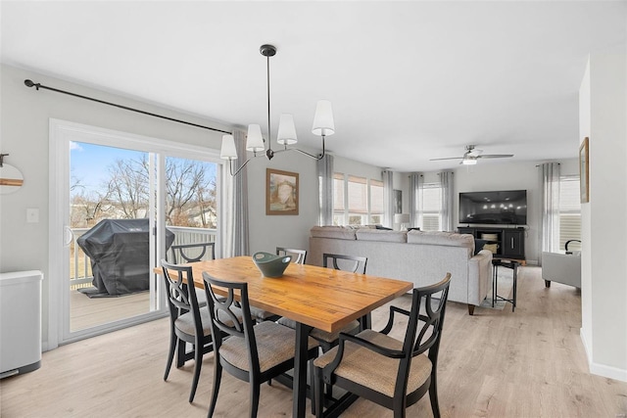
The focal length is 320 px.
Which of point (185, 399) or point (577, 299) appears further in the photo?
point (577, 299)

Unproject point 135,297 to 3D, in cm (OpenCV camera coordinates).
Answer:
(-204, 101, 362)

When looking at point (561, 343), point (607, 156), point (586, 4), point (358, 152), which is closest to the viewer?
point (586, 4)

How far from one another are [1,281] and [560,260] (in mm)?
6409

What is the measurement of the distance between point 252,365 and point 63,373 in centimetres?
182

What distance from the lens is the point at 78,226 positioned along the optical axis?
308 cm

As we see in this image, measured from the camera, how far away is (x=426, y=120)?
4.18 m

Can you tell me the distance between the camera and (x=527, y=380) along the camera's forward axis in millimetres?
2289

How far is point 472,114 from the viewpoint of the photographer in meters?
3.89

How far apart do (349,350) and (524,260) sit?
23.8 feet

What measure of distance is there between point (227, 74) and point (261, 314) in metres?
2.08

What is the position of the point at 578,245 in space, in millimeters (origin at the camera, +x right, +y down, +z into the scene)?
(5746, 786, 6840)

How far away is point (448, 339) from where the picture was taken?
3039mm

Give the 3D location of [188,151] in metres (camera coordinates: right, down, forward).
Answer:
(-1.53, -0.71, 3.85)

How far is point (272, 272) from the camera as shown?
2.26 metres

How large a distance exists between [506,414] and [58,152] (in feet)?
13.2

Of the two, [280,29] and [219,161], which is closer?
[280,29]

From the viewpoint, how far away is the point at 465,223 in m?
8.16

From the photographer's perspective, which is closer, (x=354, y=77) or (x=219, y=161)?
(x=354, y=77)

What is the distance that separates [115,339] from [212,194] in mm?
1960

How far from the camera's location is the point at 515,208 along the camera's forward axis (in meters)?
7.45

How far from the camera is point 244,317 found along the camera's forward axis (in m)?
1.61

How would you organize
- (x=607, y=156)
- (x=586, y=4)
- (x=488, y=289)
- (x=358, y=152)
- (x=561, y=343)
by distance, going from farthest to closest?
(x=358, y=152) → (x=488, y=289) → (x=561, y=343) → (x=607, y=156) → (x=586, y=4)
